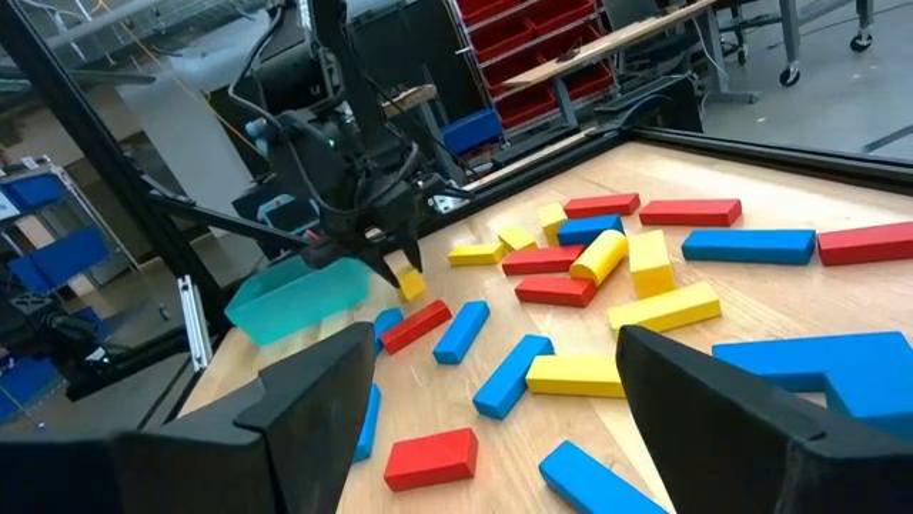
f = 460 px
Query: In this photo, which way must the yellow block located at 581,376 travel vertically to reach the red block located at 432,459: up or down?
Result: Down.
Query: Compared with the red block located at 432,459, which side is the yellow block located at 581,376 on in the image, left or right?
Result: Right.
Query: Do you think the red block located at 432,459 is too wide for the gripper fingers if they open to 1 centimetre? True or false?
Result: True.
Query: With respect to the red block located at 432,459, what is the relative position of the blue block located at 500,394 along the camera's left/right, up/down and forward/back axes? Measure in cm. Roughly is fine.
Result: Right 5 centimetres; up 3 centimetres; forward 3 centimetres.
